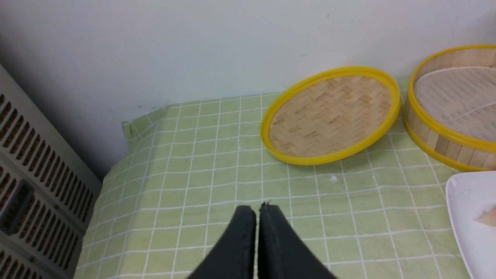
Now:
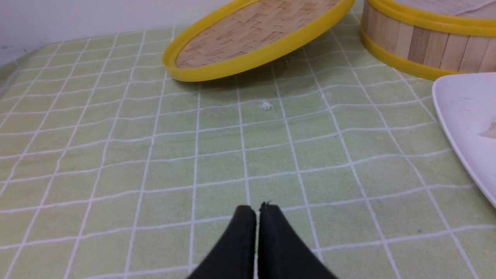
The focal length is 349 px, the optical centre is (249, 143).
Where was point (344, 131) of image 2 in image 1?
[387, 209]
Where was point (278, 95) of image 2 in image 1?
[342, 170]
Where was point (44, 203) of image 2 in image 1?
[206, 244]
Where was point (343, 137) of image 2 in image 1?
[385, 212]
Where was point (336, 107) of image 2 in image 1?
[382, 188]
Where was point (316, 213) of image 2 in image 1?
[367, 266]
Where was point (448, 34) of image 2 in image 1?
[461, 145]
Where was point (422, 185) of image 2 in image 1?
[431, 253]
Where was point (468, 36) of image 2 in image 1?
[474, 149]
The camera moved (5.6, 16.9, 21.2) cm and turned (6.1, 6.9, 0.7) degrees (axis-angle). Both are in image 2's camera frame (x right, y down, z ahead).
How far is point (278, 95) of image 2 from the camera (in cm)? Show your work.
Same point in image 1: (342, 170)
Lens distortion: small
Without the rotation = (342, 170) rotated by (-6.1, -6.9, -0.7) degrees = (300, 206)
Shift in y = 206 − 95 = 111 px
Pixels from centre = 206 − 143 = 63 px
Depth = (focal length × move down − pixels from centre × move ahead) ÷ shift = (349 × 16.9 − 63 × 21.2) ÷ 111 = (5898.1 − 1335.6) ÷ 111 = 4562.5 ÷ 111 = 41.1 cm
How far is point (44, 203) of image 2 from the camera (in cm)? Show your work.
Same point in image 1: (206, 244)
Lens distortion: small
Without the rotation = (206, 244) rotated by (-6.1, -6.9, -0.7) degrees = (161, 289)
Shift in x = 161 − 44 = 117 px
Pixels from centre = 161 − 249 = -88 px
Depth = (focal length × move right − pixels from centre × move ahead) ÷ shift = (349 × 5.6 − (-88) × 21.2) ÷ 117 = (1954.4 − (-1865.6)) ÷ 117 = 3820 ÷ 117 = 32.6 cm
